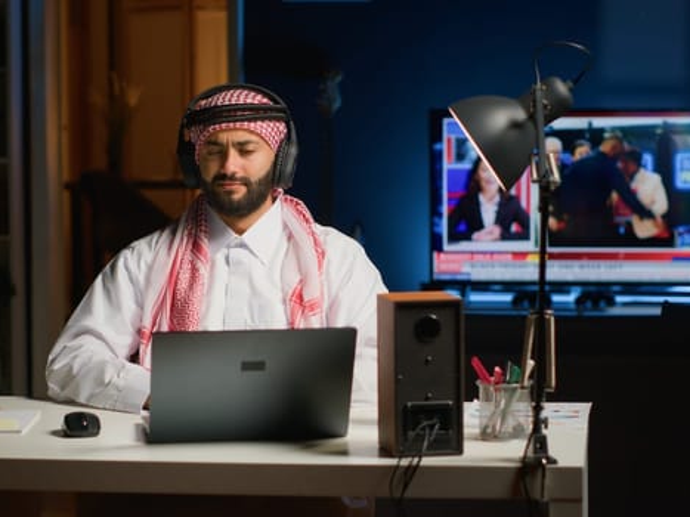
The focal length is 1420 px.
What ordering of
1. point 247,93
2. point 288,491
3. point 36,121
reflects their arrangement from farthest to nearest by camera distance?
point 36,121 → point 247,93 → point 288,491

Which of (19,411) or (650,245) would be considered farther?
(650,245)

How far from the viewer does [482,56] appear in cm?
661

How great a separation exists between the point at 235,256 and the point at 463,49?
3420 millimetres

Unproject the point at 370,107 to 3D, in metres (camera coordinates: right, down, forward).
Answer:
(0.12, -0.71, 6.62)

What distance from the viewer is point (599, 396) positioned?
158 inches

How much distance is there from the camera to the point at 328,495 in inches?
93.7

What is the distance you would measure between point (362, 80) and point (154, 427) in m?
4.24

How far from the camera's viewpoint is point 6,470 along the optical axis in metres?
2.44

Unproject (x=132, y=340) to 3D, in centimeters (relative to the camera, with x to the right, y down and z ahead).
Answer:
(-50, 19, 330)

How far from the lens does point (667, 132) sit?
643 cm

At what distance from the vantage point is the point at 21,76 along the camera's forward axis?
6.15 m

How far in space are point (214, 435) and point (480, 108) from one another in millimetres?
752

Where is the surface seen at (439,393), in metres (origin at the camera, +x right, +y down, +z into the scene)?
(0.16, 0.23, 2.43)

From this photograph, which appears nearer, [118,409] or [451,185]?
[118,409]

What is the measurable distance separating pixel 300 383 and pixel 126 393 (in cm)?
56

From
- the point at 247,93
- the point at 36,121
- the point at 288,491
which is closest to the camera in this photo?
the point at 288,491

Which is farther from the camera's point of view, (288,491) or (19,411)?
(19,411)

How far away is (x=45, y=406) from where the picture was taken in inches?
116

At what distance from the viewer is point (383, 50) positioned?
6574 mm

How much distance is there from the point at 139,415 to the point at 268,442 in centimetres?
41

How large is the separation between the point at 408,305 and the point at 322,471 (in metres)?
0.32

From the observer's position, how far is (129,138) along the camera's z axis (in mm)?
8249
